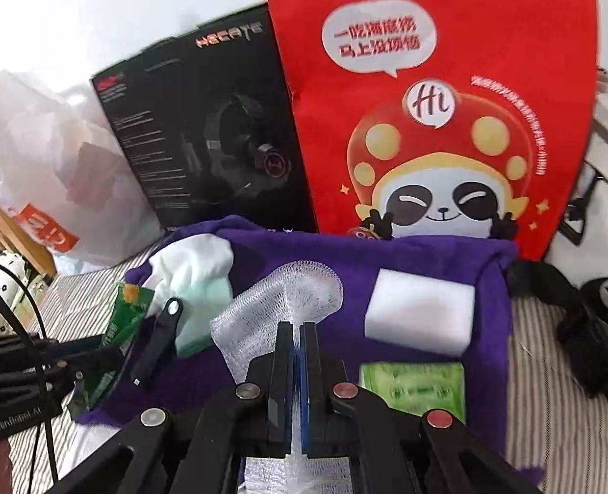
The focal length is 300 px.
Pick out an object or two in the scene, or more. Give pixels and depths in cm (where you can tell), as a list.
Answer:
- green tissue pack (413,386): 16.7 cm
- towel (491,298): 20.0 cm
- white mesh foam sleeve (284,298)
- white sponge block (416,312): 20.6 cm
- red panda paper bag (432,82): 16.4 cm
- black clip (157,341): 24.6 cm

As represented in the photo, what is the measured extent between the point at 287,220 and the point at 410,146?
145mm

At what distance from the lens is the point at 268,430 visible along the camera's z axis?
6.7cm

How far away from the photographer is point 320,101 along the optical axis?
0.20m

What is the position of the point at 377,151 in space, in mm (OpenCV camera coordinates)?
(55, -71, 212)

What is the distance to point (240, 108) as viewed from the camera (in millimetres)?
222

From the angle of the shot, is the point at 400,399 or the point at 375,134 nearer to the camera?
the point at 400,399

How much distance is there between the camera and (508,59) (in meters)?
0.13

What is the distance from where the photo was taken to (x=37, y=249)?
2.086ft

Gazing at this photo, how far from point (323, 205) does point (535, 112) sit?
0.20 metres

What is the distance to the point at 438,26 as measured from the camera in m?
0.14

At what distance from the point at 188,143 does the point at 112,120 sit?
0.10 m

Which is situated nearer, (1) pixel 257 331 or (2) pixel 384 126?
(1) pixel 257 331

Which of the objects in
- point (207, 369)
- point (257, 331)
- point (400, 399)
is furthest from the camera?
point (207, 369)

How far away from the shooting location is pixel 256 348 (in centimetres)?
13.0

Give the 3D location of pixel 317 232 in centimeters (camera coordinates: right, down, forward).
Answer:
(1.3, -1.4, 30.0)

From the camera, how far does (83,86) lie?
1.057 feet

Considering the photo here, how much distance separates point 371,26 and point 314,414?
0.665 feet
